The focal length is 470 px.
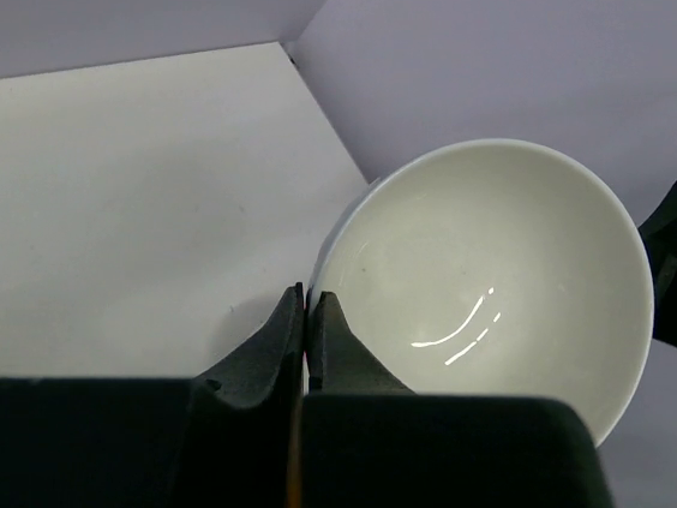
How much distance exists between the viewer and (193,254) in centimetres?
48.4

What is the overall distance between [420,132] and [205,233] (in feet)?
1.068

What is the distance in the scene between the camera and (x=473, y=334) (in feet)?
0.636

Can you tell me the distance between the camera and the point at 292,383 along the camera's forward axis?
80 mm

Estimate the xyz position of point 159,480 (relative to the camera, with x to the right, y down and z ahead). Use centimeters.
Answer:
(-1.2, 1.5, 3.2)

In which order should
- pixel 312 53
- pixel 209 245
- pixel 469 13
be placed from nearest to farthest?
pixel 209 245 < pixel 469 13 < pixel 312 53

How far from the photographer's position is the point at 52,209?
417 millimetres

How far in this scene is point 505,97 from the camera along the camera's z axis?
55.5 cm

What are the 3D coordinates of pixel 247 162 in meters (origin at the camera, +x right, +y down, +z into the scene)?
(-0.110, -0.110, 0.565)

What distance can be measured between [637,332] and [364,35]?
577 millimetres

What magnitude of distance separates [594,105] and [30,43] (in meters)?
0.562

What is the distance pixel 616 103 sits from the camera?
490 millimetres

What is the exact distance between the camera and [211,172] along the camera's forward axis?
0.530m

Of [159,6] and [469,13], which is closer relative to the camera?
[159,6]

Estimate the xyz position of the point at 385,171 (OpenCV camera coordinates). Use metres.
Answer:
(0.071, -0.124, 0.702)

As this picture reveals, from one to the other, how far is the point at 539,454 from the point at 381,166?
27.04 inches

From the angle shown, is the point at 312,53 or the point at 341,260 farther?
the point at 312,53

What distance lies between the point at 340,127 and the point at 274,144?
0.144 metres

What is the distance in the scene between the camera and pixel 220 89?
1.904ft

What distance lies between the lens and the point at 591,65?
48.9cm

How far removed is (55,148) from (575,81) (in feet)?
1.761

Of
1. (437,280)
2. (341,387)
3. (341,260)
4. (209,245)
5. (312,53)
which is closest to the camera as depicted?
(341,387)

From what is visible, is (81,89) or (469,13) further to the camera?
(469,13)
